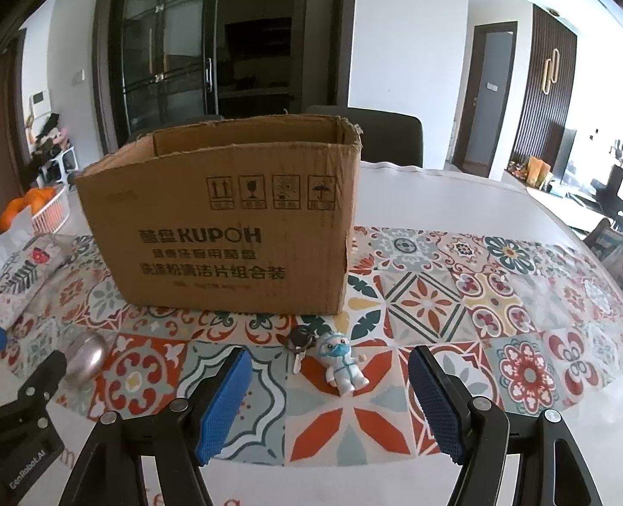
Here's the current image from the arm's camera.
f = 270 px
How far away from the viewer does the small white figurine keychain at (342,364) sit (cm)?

18

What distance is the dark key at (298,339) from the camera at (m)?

0.21

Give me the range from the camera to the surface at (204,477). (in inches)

5

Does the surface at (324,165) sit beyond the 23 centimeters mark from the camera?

no

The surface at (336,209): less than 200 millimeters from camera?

yes

